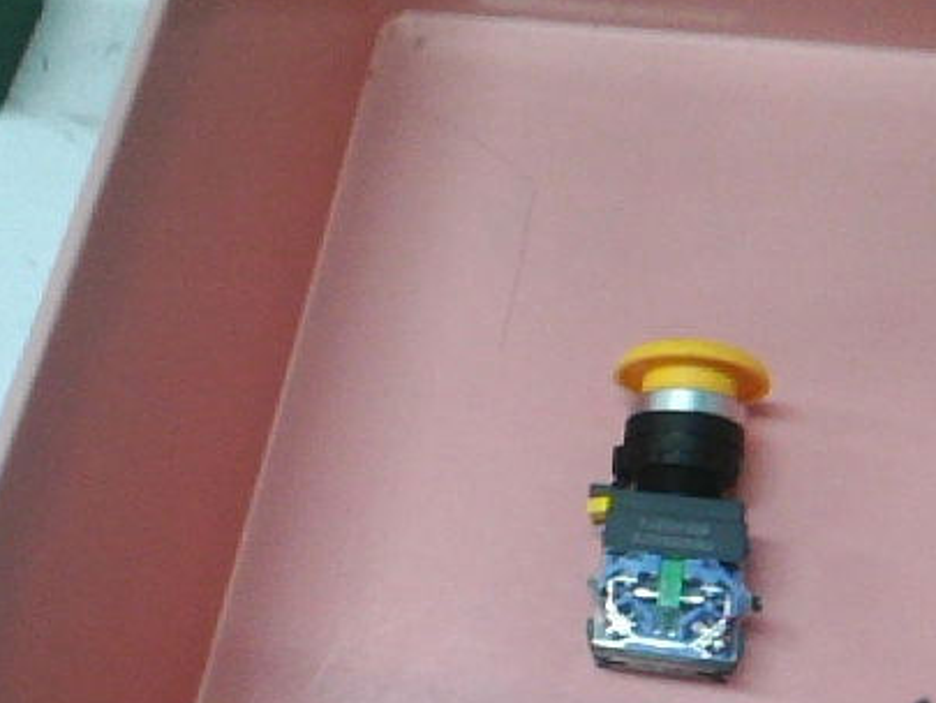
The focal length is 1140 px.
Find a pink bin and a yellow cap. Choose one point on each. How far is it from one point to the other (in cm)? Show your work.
Pink bin: pixel (278, 546), depth: about 30.1 cm
Yellow cap: pixel (673, 361), depth: about 27.3 cm
Offset in the image plane: about 11.0 cm
Depth offset = 30.1 - 27.3 = 2.8 cm
Total distance = sqrt(offset in the image plane^2 + depth offset^2) = sqrt(11.0^2 + 2.8^2) = 11.4 cm
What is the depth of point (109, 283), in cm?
22.8
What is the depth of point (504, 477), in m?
0.302
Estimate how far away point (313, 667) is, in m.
0.289
